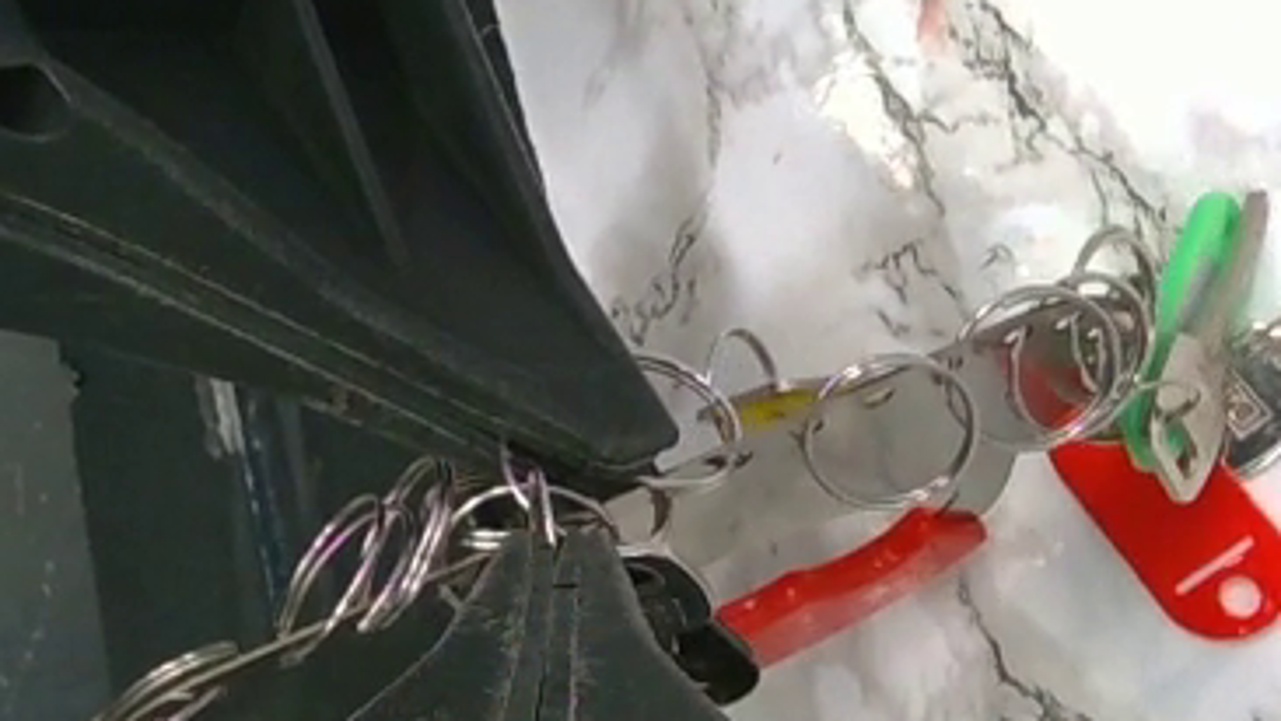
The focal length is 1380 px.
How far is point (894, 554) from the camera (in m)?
0.231
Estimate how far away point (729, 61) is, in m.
0.280
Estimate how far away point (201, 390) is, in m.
0.346
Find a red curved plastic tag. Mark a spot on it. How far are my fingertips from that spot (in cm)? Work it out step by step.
Where the fingertips would meet: at (561, 564), depth ≈ 14.9 cm
Red curved plastic tag: at (1212, 558), depth ≈ 21.9 cm
Ahead = object depth − fingertip depth = 21.9 − 14.9 = 7.0 cm
Right of the fingertips ≈ 10.1 cm
Down from the fingertips ≈ 0.9 cm
Total distance = √(ahead² + right² + down²) = √(7.0² + 10.1² + 0.9²) = 12.3 cm
